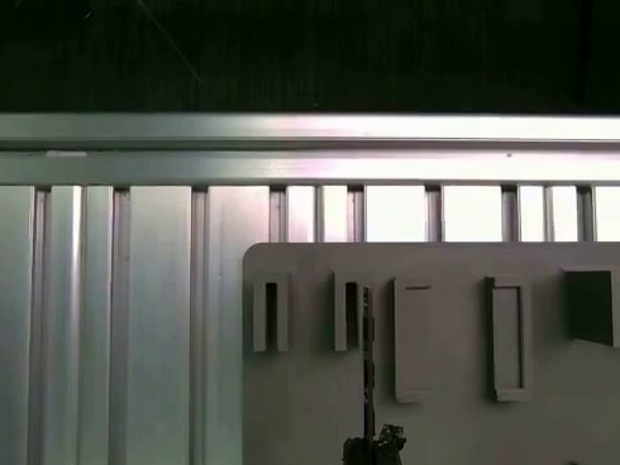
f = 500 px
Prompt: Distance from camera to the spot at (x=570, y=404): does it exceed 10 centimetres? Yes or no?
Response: yes

